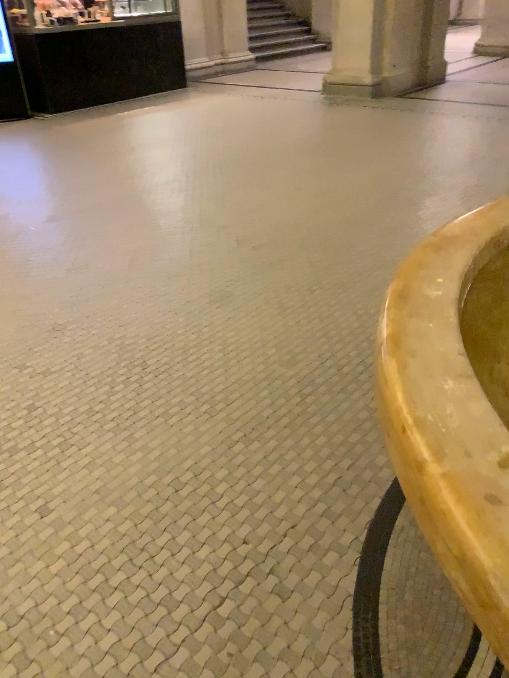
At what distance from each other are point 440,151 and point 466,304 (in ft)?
13.9

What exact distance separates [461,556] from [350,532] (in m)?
1.02

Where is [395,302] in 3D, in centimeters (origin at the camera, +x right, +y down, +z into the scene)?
(26, -5, 102)

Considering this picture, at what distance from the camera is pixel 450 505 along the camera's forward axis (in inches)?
24.3

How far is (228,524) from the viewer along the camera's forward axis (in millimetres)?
1591

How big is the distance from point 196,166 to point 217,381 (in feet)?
10.2

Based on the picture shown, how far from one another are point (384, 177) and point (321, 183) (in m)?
0.51

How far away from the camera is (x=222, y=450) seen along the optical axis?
185 centimetres

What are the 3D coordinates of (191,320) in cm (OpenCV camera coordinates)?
(-29, -5, 259)

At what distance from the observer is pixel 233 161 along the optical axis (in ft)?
16.1

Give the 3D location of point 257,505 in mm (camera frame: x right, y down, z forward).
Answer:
(11, 511, 1646)

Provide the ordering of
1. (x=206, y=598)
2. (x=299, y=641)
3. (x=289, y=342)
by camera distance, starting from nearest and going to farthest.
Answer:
(x=299, y=641)
(x=206, y=598)
(x=289, y=342)

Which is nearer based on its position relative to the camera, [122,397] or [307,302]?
[122,397]

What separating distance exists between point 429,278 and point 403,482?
50 centimetres

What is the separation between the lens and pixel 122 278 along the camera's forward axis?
3.01m

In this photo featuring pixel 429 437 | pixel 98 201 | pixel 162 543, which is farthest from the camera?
pixel 98 201

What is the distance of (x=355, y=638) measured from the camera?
1303 mm

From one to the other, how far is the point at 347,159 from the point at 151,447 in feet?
12.2

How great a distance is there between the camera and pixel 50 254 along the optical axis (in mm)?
3344

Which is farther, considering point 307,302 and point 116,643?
point 307,302

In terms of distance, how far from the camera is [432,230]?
3.45 m

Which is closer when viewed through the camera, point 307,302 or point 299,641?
point 299,641

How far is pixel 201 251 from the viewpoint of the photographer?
3.27m
